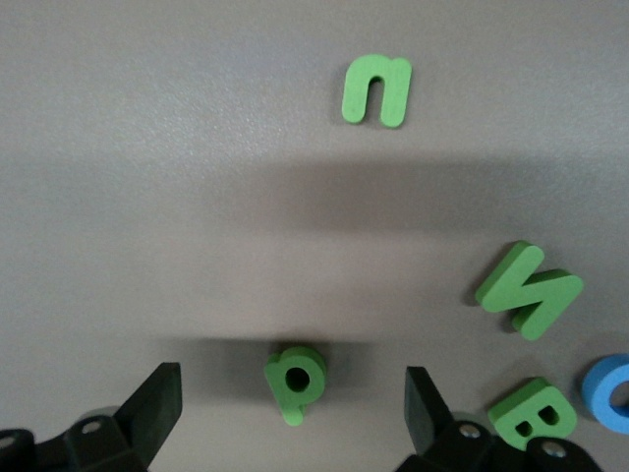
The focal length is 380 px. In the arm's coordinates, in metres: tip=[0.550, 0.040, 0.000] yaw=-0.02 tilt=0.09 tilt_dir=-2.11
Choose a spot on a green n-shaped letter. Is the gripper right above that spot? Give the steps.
Green n-shaped letter: pixel (544, 294)
Spot straight below the gripper: (293, 384)
Offset right in the image ≈ 0.102 m
Offset up in the image ≈ 0.041 m
Image right, in the arm's axes = (cos(yaw), sin(yaw)) = (cos(-0.02), sin(-0.02)) = (1.000, -0.020)
Image up, in the arm's axes = (-sin(yaw), cos(yaw)) = (0.020, 1.000)
Move = offset right × image right + offset up × image up = 0.102 × (1.000, -0.020) + 0.041 × (0.020, 1.000) = (0.103, 0.039) m
Goal = tip + move = (0.550, 0.040) + (0.103, 0.039) = (0.653, 0.079) m
Length of the move = √(0.103² + 0.039²) = 0.110 m
Lined up (within 0.02 m)? 0.110 ≥ 0.02, so no
